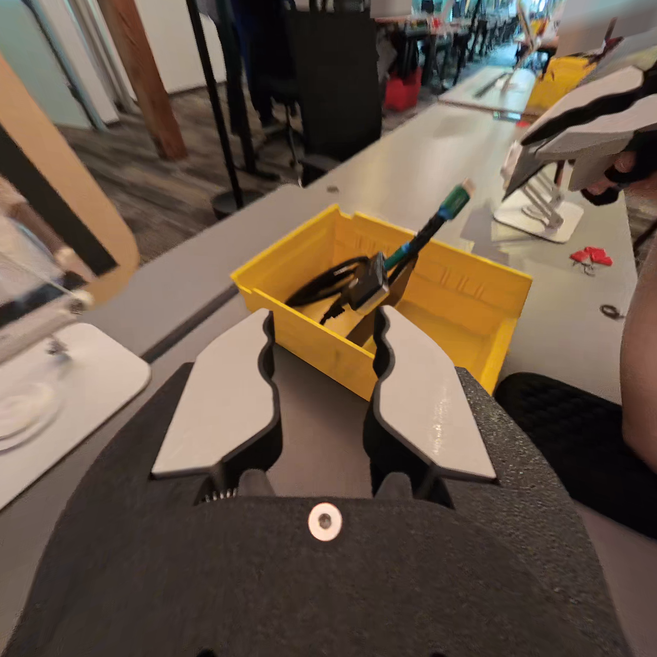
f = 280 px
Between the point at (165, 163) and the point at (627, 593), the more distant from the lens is the point at (165, 163).
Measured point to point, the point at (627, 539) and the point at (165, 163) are 10.9 ft apart.
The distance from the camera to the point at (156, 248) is 5.5 ft.
